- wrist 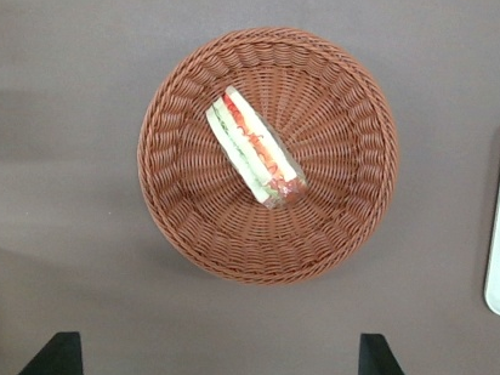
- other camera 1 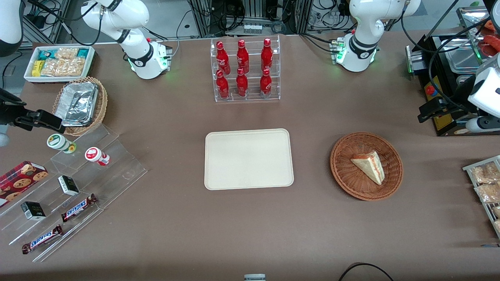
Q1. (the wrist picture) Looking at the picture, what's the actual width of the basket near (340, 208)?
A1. 292 millimetres, roughly.

